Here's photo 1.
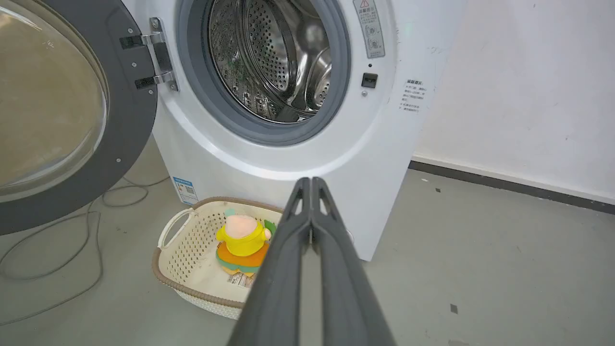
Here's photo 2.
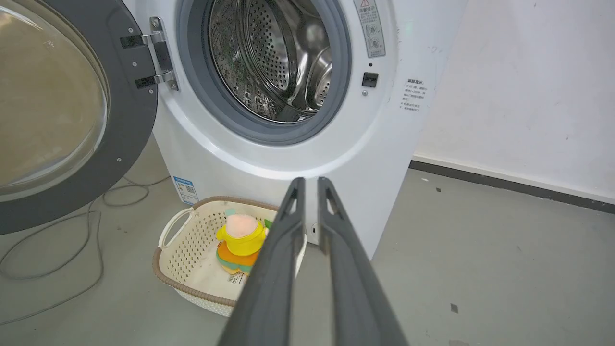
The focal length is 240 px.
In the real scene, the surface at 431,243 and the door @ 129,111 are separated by 84.0 centimetres, point to point.
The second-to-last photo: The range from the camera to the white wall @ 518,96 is 72.8 centimetres.
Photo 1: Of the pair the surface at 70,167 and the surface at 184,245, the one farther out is the surface at 184,245.
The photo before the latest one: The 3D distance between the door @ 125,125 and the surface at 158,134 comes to 15.1 centimetres.
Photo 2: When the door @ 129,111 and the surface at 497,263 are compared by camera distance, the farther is the surface at 497,263.
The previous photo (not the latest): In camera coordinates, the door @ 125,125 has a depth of 44.7 centimetres.
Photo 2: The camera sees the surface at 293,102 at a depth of 86.1 centimetres.
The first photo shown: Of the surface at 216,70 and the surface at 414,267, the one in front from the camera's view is the surface at 216,70.
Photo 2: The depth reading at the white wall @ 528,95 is 71.9 centimetres.
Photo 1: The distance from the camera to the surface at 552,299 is 58.1 centimetres.
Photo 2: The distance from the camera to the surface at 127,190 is 84.1 centimetres.
